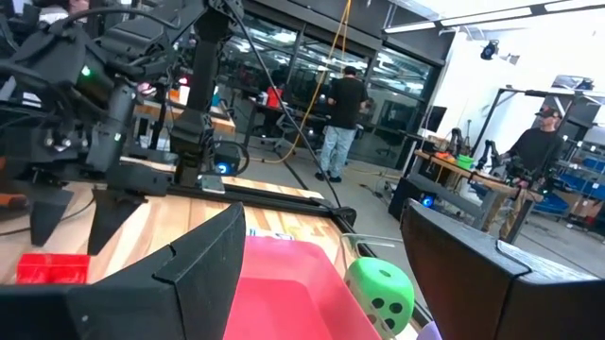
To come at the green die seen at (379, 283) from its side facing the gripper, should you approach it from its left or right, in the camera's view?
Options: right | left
left

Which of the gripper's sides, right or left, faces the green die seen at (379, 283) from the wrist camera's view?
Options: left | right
right

